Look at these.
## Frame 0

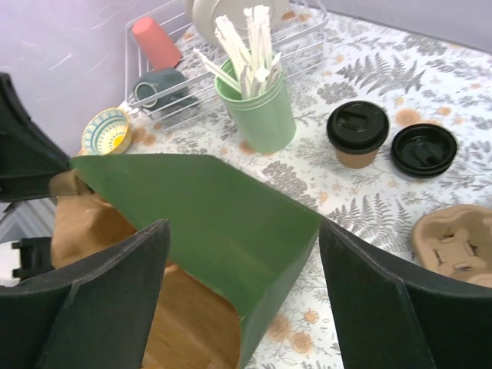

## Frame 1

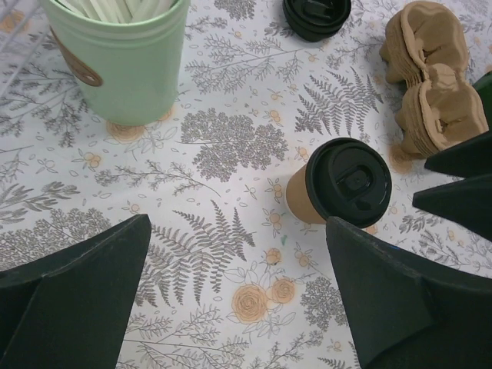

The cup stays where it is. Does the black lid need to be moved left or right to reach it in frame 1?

left

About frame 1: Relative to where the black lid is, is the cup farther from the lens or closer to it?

closer

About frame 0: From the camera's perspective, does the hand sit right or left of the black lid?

left

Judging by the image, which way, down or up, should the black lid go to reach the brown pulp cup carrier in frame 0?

down

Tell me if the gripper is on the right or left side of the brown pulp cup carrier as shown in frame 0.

left

